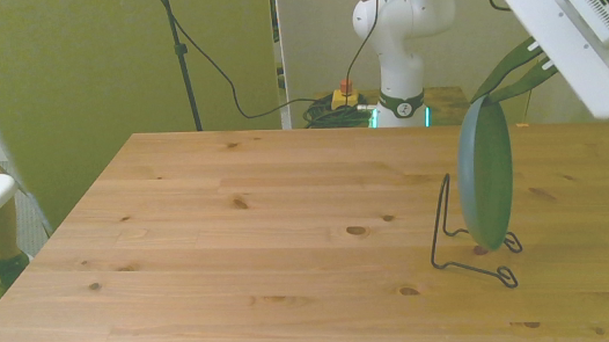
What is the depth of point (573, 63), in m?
0.496
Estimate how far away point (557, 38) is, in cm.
50.2
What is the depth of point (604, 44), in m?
0.483
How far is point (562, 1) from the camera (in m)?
0.500
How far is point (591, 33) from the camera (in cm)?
48.9
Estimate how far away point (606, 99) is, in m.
0.484
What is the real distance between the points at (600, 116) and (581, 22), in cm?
10.3
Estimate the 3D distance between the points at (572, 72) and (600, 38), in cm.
4.3
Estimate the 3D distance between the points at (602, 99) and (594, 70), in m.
0.032
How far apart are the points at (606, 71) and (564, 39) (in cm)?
5.4
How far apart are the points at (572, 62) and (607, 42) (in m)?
0.037
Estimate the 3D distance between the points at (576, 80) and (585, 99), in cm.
2.2
